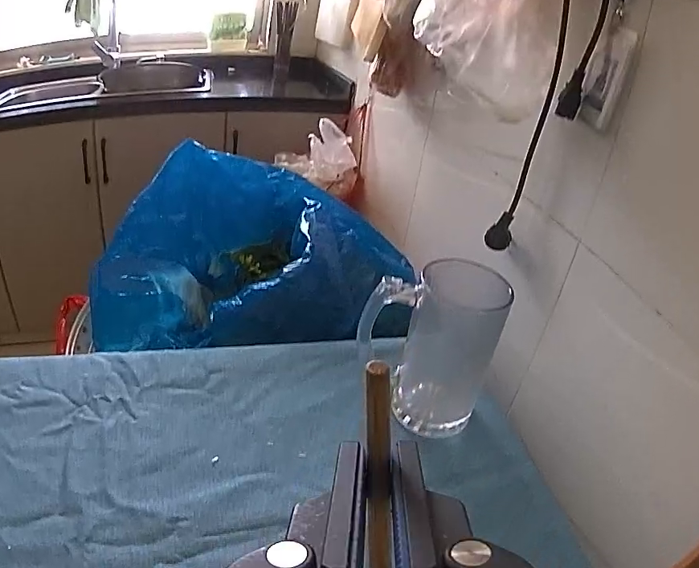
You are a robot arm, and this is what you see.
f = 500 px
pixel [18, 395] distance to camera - 403 millimetres
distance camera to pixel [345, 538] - 84 millimetres
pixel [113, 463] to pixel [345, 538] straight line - 361 millimetres
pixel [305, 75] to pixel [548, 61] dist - 1238 millimetres
